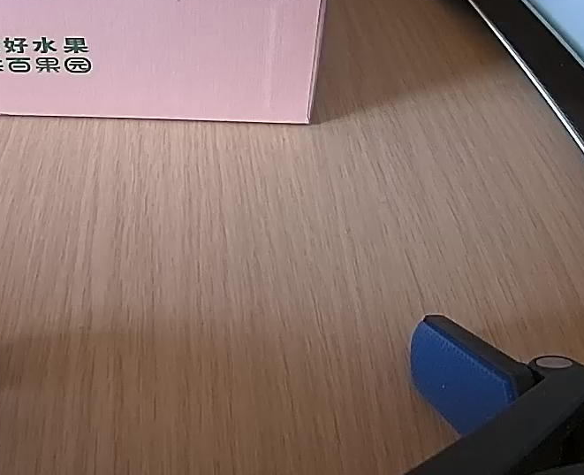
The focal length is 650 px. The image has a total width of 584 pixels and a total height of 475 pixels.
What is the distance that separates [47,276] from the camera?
0.166 metres

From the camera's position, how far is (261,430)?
5.61 inches

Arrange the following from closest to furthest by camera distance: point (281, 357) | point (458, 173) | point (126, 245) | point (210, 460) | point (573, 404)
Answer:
point (573, 404) < point (210, 460) < point (281, 357) < point (126, 245) < point (458, 173)

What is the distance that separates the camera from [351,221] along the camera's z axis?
7.65 inches

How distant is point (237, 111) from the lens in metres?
0.218

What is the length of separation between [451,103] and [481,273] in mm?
88

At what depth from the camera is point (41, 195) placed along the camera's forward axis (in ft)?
0.616

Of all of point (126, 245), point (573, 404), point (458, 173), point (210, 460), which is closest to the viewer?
point (573, 404)

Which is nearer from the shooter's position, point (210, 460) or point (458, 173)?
point (210, 460)

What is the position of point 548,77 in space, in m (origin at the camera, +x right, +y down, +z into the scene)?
(0.093, -0.054, 0.218)

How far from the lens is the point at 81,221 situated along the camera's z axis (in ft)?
0.599

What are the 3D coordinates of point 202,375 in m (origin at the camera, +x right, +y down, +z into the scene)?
(-0.020, 0.032, 0.151)

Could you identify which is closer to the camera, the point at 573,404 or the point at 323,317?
the point at 573,404

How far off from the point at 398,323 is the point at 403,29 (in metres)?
0.169

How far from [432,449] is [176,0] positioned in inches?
5.70

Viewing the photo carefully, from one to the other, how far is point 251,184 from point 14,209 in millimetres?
72

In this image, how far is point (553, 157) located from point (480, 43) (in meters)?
0.085

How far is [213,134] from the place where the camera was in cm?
21.7

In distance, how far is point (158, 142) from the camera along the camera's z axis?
0.693 ft

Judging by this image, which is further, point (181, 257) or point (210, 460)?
point (181, 257)

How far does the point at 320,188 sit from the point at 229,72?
1.89 inches

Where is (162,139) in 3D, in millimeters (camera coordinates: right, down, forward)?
(-43, -32, 213)

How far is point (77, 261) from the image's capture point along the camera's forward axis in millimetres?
171
